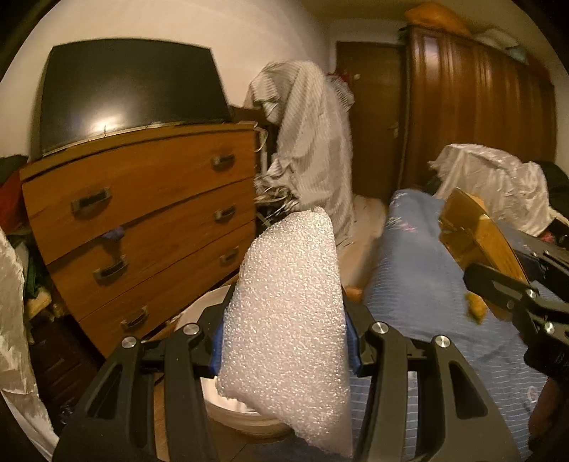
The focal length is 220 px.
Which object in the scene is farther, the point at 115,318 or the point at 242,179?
the point at 242,179

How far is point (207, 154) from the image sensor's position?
23.71 inches

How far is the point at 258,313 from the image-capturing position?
8.0 cm

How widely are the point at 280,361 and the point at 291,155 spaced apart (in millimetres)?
1243

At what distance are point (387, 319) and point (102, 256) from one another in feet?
2.103

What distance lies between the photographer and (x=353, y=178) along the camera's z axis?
2.606 metres

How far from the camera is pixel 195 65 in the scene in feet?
2.372

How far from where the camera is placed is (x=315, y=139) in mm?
1250

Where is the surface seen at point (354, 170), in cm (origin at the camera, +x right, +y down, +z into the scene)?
(84.2, -82.2, 255.9)

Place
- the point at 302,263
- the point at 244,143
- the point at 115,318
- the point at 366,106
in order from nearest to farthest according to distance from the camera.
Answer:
the point at 302,263 → the point at 115,318 → the point at 244,143 → the point at 366,106

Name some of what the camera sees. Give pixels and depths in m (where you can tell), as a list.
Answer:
- dark wardrobe (476,117)
- small orange scrap (476,307)
- blue bedcover (420,277): 0.463 m
- white foam sheet (287,301): 0.083 m
- dark TV (128,89): 0.484 m

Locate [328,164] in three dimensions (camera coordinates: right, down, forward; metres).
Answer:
(0.260, -0.455, 1.317)

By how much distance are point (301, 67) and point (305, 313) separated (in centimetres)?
154.7

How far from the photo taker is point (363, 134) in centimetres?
233.2

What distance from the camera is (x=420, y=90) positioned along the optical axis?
1.431 m

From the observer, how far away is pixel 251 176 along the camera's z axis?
826mm

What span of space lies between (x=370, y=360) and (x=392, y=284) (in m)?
0.438

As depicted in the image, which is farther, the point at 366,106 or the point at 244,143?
the point at 366,106
